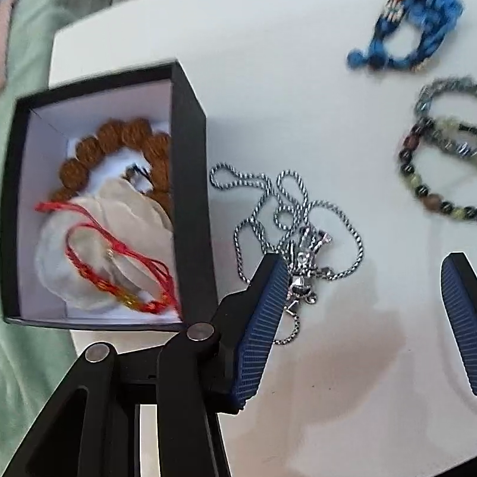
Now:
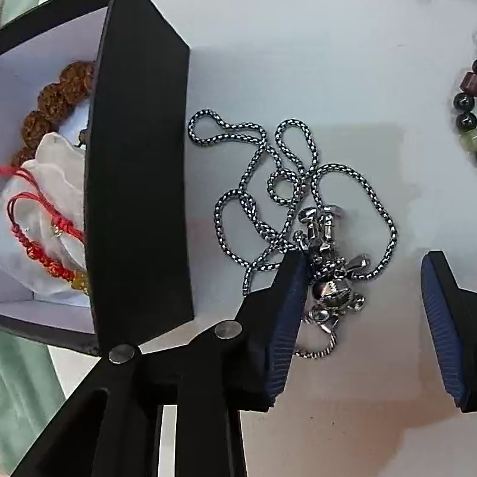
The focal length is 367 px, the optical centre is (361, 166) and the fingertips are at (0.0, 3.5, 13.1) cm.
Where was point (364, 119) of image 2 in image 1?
[337, 170]
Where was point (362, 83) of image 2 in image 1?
[335, 144]
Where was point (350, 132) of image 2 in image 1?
[328, 179]
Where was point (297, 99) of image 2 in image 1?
[290, 155]
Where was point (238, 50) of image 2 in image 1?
[243, 119]
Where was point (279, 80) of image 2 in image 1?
[275, 142]
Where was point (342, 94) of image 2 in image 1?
[322, 152]
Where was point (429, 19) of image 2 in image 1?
[380, 96]
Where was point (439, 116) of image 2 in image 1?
[388, 166]
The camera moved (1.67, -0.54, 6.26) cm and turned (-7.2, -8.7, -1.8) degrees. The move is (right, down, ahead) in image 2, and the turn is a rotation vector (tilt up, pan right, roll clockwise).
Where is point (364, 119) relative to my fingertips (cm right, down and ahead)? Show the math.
Same point in image 1: (337, 170)
Lens distortion: small
With the camera's turn undone = (337, 170) rotated by (7.2, 8.7, 1.8) degrees = (394, 124)
Parallax in x = 394 − 364 = 30 px
Pixels from centre = 394 − 361 = 33 px
Depth = (focal length × move right − pixels from centre × move ahead) ÷ parallax = (367 × 1.67 − 33 × 6.26) ÷ 30 = (612.89 − 206.58) ÷ 30 = 406.31 ÷ 30 = 13.5 cm
Right of the camera = (x − centre x) × depth ÷ focal length = (364 − 361) × 13.5 ÷ 367 = 0.1 cm
Down from the camera = (y − centre y) × depth ÷ focal length = (119 − 166) × 13.5 ÷ 367 = -1.7 cm
Offset = (right, down, depth) − fingertips = (0.1, -1.7, 13.5) − (0.0, 3.5, 13.1) = (0.1, -5.2, 0.4) cm
Between the fingers? no
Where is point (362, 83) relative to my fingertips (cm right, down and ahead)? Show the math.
Same point in image 1: (335, 144)
Lens distortion: small
With the camera's turn undone = (335, 144) rotated by (7.2, 8.7, 1.8) degrees = (392, 97)
Parallax in x = 392 − 362 = 30 px
Pixels from centre = 392 − 361 = 31 px
Depth = (focal length × move right − pixels from centre × move ahead) ÷ parallax = (367 × 1.67 − 31 × 6.26) ÷ 30 = (612.89 − 194.06) ÷ 30 = 418.83 ÷ 30 = 14.0 cm
Right of the camera = (x − centre x) × depth ÷ focal length = (362 − 361) × 14.0 ÷ 367 = 0.0 cm
Down from the camera = (y − centre y) × depth ÷ focal length = (83 − 166) × 14.0 ÷ 367 = -3.2 cm
Offset = (right, down, depth) − fingertips = (0.0, -3.2, 14.0) − (0.0, 3.5, 13.1) = (0.0, -6.7, 0.9) cm
Between the fingers? no
